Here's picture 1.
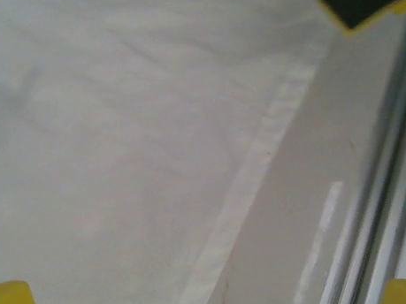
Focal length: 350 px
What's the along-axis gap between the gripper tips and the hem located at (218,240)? The fingertips would draw even with the hem located at (218,240) after a forward move of 14.7 cm.
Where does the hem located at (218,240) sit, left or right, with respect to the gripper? Relative to the end effector, the hem located at (218,240) falls on the right.
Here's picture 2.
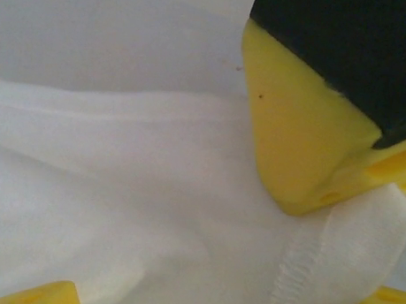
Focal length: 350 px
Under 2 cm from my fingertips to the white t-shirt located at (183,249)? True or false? False
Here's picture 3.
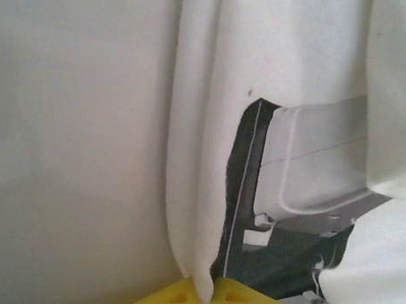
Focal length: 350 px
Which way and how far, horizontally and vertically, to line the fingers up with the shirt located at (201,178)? Pointing the fingers straight at the shirt located at (201,178) calls for a shift of 0.2 cm to the left and 3.5 cm up.
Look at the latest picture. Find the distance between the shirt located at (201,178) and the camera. In camera coordinates, the shirt located at (201,178) has a depth of 8.2 cm.
